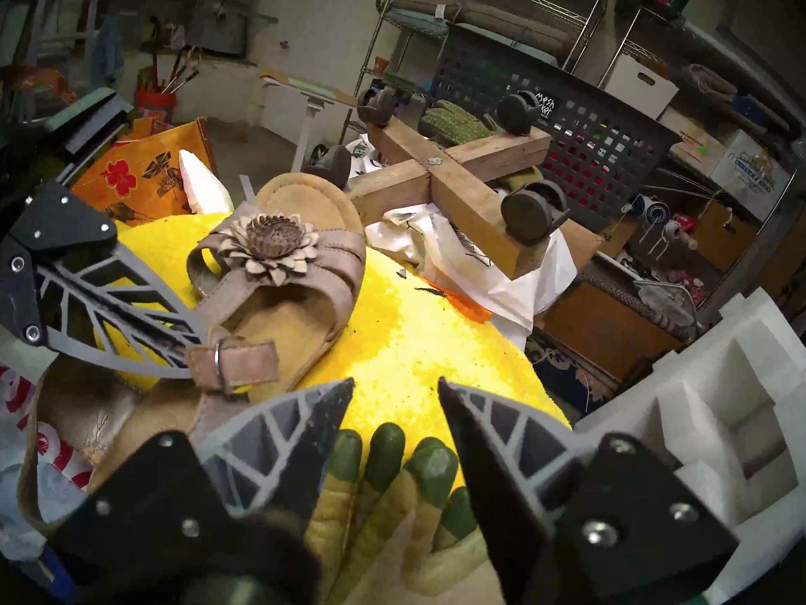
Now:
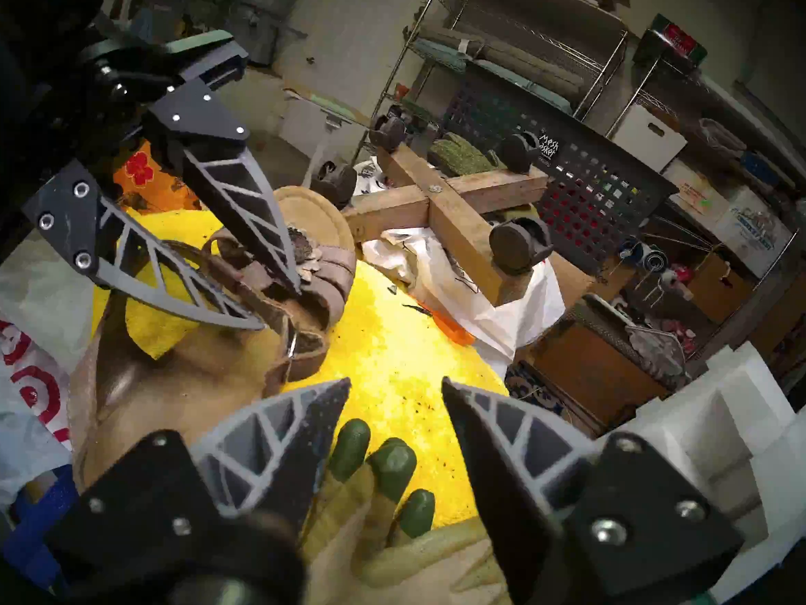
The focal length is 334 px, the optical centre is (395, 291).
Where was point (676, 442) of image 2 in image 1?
[695, 393]
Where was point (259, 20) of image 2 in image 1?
[227, 11]
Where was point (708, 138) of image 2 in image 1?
[699, 84]
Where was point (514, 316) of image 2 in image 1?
[529, 285]
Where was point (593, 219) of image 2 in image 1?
[597, 176]
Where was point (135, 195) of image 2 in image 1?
[121, 207]
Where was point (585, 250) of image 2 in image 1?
[592, 209]
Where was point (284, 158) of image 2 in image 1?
[269, 148]
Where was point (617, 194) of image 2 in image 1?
[619, 148]
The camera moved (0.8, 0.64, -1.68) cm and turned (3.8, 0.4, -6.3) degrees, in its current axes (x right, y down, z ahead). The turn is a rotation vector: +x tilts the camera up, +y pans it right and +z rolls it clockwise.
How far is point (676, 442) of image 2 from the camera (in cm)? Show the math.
Same point in image 1: (695, 393)
Lens distortion: too large to triangulate
Depth by eye ≈ 75.1 cm
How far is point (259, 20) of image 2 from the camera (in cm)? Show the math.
Same point in image 1: (227, 11)
Lens distortion: too large to triangulate
Depth by eye ≈ 268.7 cm
